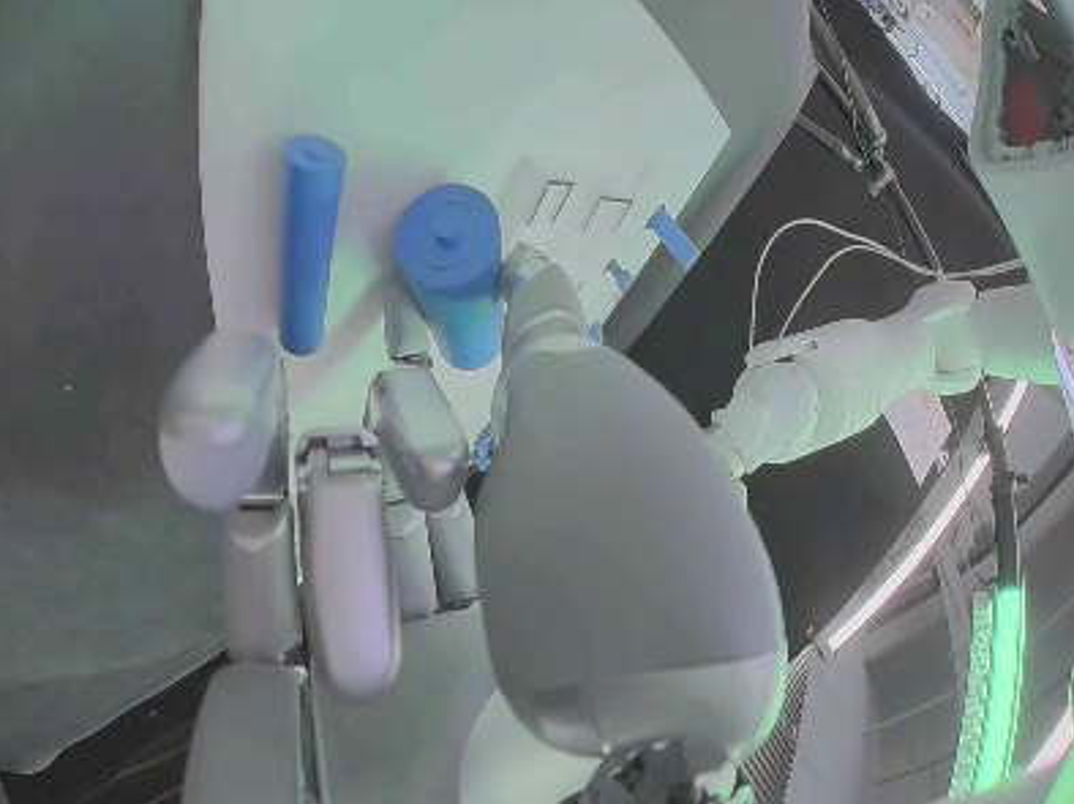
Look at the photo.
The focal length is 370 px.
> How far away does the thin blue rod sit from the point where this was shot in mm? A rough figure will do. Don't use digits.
Seventy-eight millimetres
